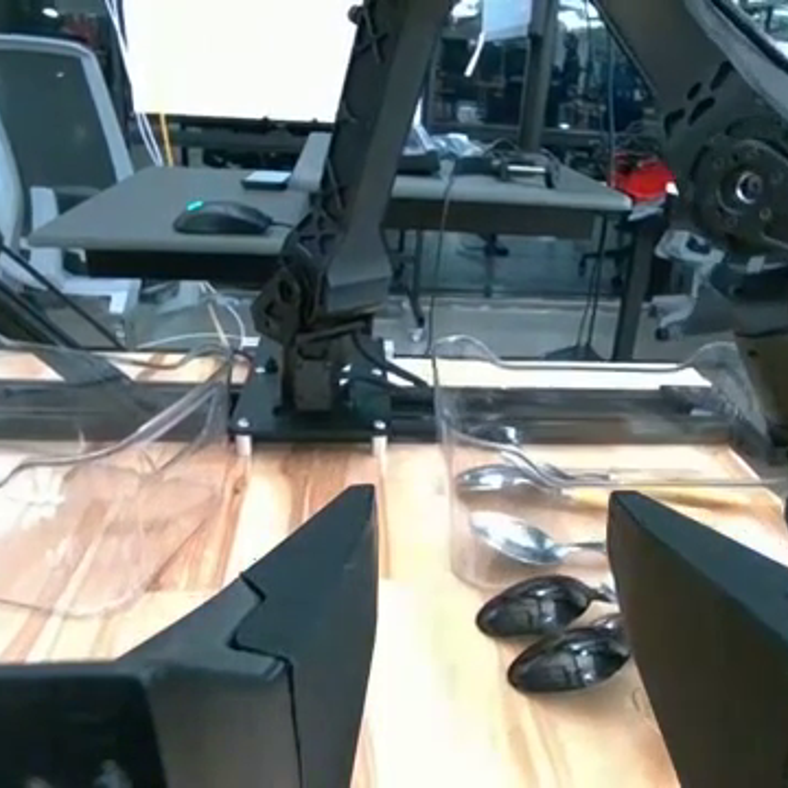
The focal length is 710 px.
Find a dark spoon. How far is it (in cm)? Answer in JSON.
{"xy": [578, 655], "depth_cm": 36.2}
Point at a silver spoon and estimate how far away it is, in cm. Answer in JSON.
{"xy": [511, 535], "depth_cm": 45.3}
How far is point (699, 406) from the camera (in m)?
0.642
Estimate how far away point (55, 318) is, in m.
0.545
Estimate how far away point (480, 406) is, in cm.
63.6
